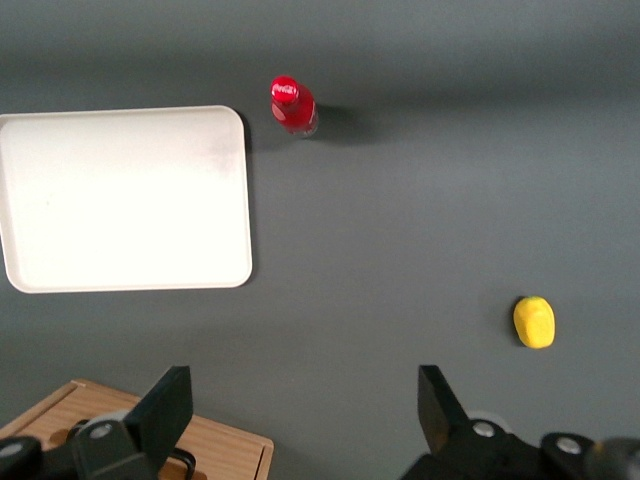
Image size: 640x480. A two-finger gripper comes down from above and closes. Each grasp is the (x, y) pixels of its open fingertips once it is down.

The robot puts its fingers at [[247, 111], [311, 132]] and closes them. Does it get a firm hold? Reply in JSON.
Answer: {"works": false, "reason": "slips"}

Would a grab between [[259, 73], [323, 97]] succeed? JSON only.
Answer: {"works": true}

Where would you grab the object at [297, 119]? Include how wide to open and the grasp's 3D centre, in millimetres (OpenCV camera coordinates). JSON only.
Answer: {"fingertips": [[267, 113], [313, 92]], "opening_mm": 53, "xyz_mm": [-36, -146, 407]}

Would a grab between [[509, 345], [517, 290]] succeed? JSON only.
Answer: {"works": false, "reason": "slips"}

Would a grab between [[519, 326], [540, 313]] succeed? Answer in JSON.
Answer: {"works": false, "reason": "too_narrow"}

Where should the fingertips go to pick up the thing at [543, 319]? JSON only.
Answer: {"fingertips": [[508, 336], [551, 303]]}

